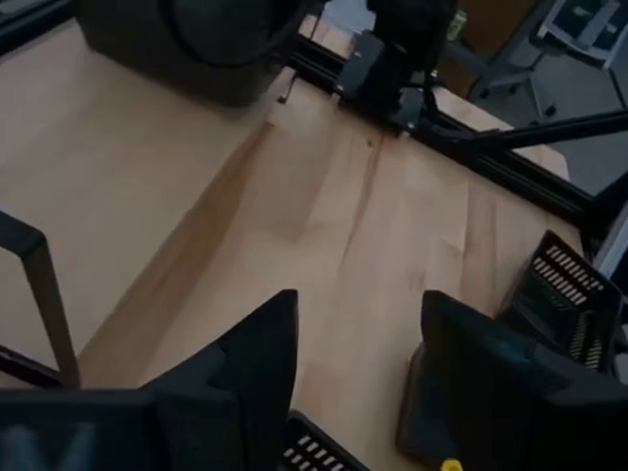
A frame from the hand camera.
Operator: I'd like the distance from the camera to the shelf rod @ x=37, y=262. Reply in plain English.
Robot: Around 14.7 cm.
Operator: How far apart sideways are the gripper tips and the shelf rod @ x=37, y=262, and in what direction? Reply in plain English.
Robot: 11.2 cm to the left or so.
